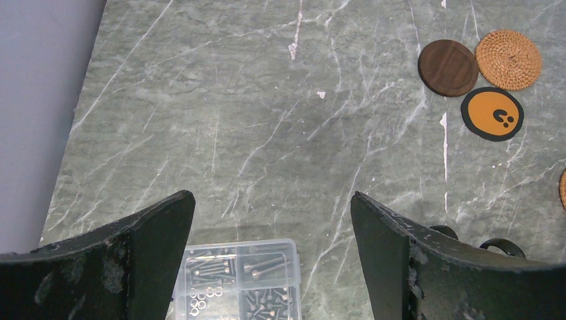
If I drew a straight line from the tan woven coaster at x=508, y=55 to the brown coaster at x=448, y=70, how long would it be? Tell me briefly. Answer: Approximately 0.102 m.
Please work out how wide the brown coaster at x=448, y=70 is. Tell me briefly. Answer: My estimate is 0.091 m.
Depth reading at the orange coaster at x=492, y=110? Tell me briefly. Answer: The camera is 0.410 m from the orange coaster at x=492, y=110.
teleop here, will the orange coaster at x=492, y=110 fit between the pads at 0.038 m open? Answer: No.
